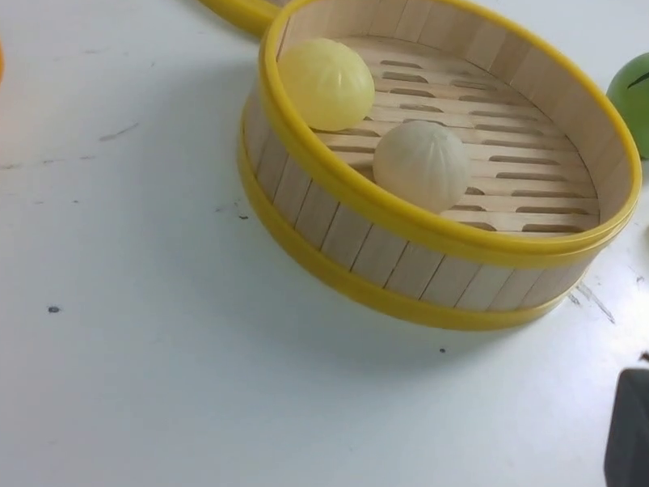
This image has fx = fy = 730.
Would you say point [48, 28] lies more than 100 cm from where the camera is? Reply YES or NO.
NO

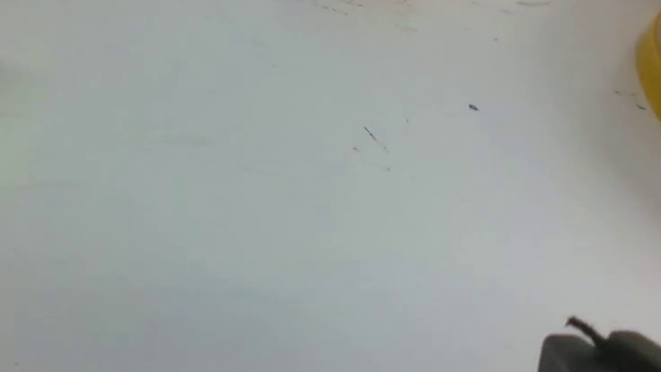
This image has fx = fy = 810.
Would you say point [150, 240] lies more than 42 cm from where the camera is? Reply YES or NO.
NO

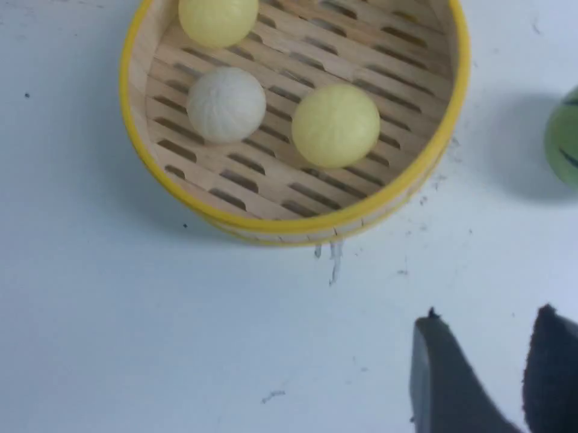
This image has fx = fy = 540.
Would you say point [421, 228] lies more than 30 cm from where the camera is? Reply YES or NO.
YES

